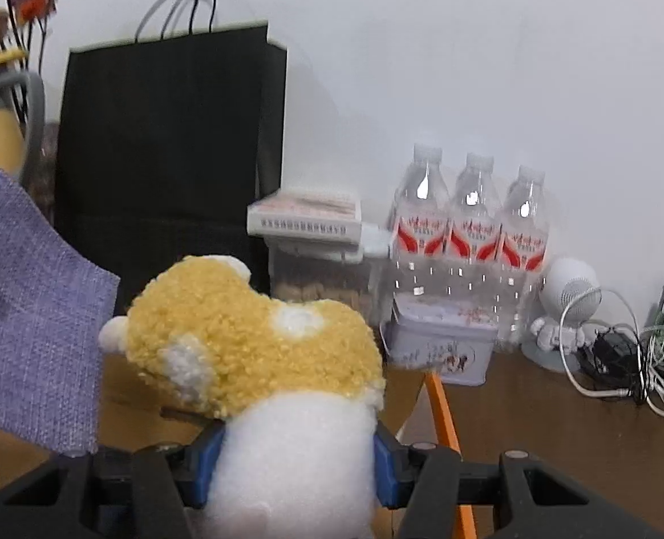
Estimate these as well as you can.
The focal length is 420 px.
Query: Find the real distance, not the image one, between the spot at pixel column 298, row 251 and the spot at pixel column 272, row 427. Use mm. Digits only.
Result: 280
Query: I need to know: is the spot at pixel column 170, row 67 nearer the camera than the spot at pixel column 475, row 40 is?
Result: yes
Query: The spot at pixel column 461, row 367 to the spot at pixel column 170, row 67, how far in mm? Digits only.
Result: 423
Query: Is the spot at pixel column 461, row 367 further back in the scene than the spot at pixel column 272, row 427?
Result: yes
